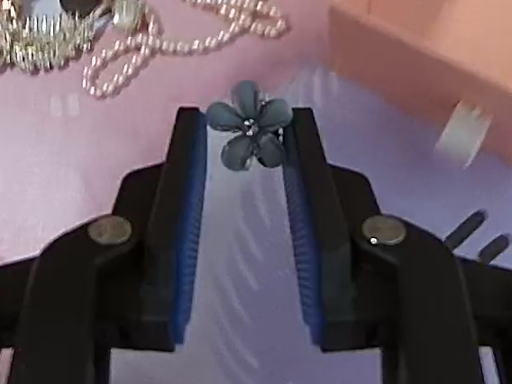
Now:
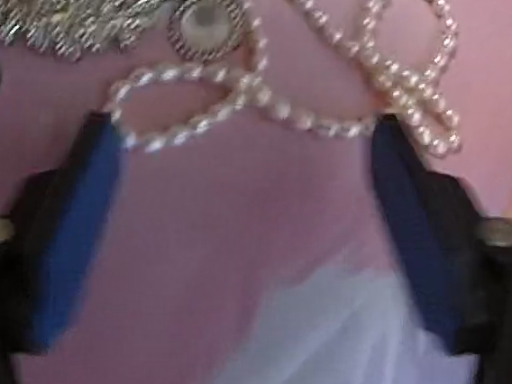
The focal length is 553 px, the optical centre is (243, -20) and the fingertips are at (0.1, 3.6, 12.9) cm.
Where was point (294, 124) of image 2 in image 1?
[179, 51]
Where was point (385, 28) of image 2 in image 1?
out of view
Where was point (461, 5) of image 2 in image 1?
out of view
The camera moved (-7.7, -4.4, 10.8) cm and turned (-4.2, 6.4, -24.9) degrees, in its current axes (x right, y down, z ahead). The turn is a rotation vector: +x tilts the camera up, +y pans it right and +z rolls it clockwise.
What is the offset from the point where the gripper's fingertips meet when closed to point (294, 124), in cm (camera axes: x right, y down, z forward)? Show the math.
Same point in image 1: (179, 51)
Lens distortion: small
With the camera's turn undone = (179, 51) rotated by (4.2, -6.4, 24.9) degrees = (102, -35)
Parallax in x = 102 − 294 = -192 px
Pixels from centre = 102 − 243 = -141 px
Depth = (focal length × move right − pixels from centre × move ahead) / parallax = (553 × (-7.7) − (-141) × 10.8) / (-192) = (-4258.1 − (-1522.8)) / (-192) = -2735.3 / (-192) = 14.2 cm
Right of the camera = (x − centre x) × depth / focal length = (294 − 243) × 14.2 / 553 = 1.3 cm
Down from the camera = (y − centre y) × depth / focal length = (124 − (-20)) × 14.2 / 553 = 3.7 cm
Offset = (right, down, depth) − fingertips = (1.3, 3.7, 14.2) − (0.1, 3.6, 12.9) = (1.2, 0.1, 1.3) cm
Between the fingers? maybe
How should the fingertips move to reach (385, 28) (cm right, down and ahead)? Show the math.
Same point in image 1: out of view, so can't triangulate
Depth by eye ≈ 16.4 cm
Right of the camera = (x − centre x) × depth / focal length = (385 − 243) × 16.4 / 553 = 4.2 cm
Down from the camera = (y − centre y) × depth / focal length = (28 − (-20)) × 16.4 / 553 = 1.4 cm
Offset = (right, down, depth) − fingertips = (4.2, 1.4, 16.4) − (0.1, 3.6, 12.9) = (4.1, -2.2, 3.5) cm
Between the fingers? no
